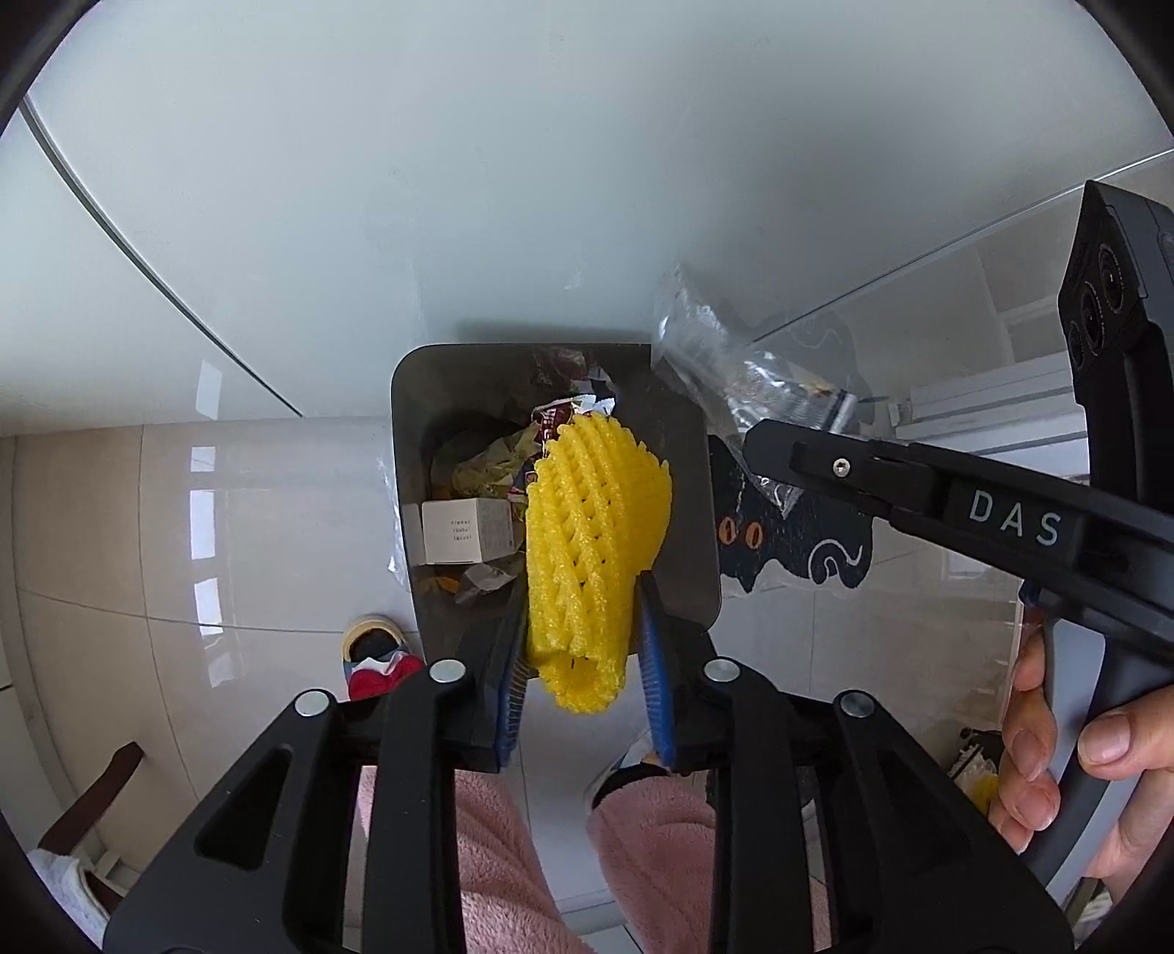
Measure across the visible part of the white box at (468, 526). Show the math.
Physical span ≈ 4.5 cm
Edges: (467, 499), (471, 563)
Apparent span = √((471 - 467)² + (563 - 499)²) = 64 px
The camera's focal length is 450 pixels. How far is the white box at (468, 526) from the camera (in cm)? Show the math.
Distance from the camera = focal length × physical span / apparent span = 450 × 4.5 / 64 = 31.6 cm
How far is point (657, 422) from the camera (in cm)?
34.8
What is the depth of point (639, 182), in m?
0.14
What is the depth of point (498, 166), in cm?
13.1
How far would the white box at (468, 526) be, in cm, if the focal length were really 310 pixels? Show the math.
Distance from the camera = focal length × physical span / apparent span = 310 × 4.5 / 64 = 21.8 cm
